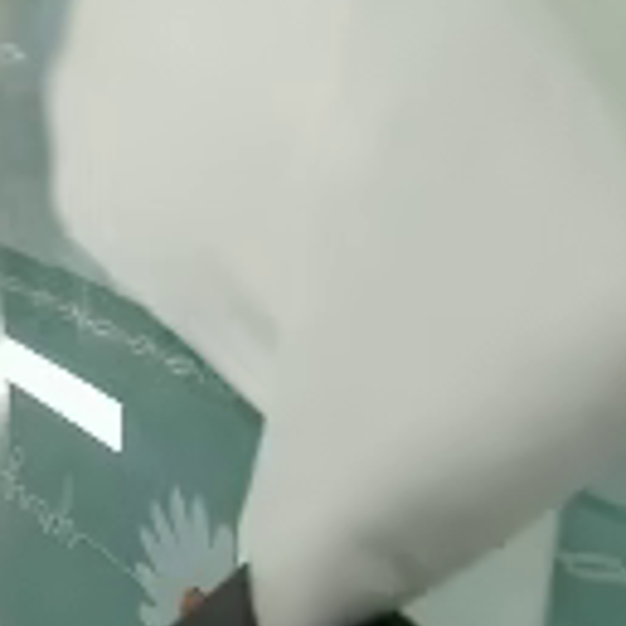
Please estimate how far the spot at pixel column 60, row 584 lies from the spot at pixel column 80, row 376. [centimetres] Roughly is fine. 14
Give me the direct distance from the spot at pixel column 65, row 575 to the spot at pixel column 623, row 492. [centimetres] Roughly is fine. 40
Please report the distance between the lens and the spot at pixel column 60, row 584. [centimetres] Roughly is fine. 61
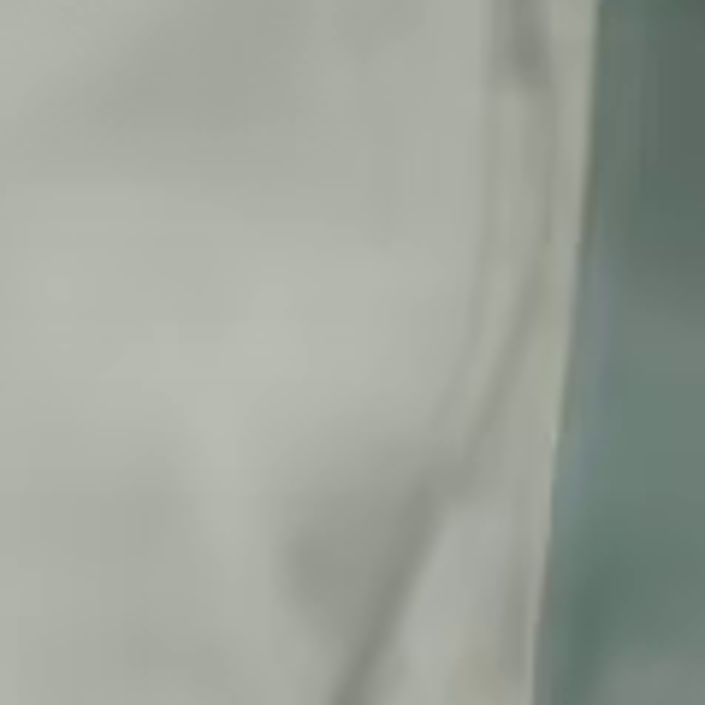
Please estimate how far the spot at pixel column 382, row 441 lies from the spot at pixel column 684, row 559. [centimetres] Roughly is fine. 4
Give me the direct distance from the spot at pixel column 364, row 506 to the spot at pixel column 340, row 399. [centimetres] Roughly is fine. 2
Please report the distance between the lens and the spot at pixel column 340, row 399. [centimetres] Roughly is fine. 19
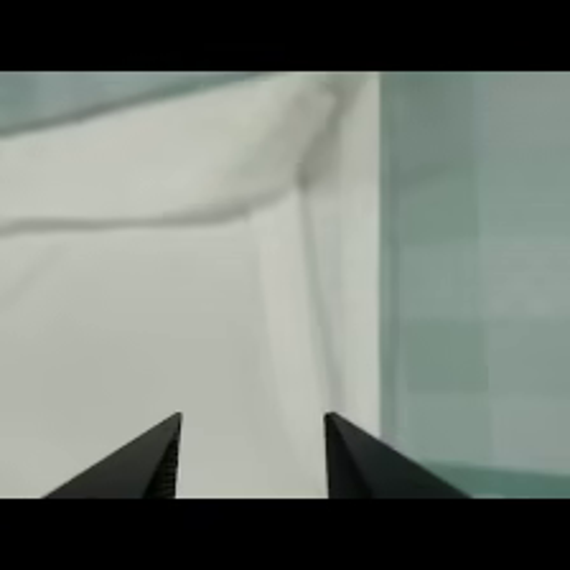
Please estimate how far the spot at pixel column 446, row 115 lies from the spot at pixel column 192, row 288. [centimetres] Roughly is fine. 19
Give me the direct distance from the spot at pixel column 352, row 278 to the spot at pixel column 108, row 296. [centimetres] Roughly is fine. 20
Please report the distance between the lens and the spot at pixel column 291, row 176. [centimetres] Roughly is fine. 32
